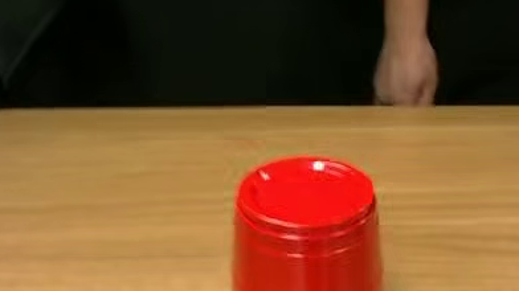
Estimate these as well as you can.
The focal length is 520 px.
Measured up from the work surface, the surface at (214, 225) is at 0.0 centimetres.
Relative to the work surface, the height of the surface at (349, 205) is 11.1 centimetres.
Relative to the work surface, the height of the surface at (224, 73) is 2.2 centimetres.
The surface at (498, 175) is 0.0 centimetres above the work surface.
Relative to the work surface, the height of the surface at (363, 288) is 7.5 centimetres.
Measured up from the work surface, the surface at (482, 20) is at 8.6 centimetres.
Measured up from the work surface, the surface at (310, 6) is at 10.0 centimetres.
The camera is 23.2 centimetres above the work surface.
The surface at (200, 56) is 4.4 centimetres above the work surface.
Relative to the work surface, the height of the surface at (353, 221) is 10.9 centimetres.
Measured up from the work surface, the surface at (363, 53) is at 4.5 centimetres.
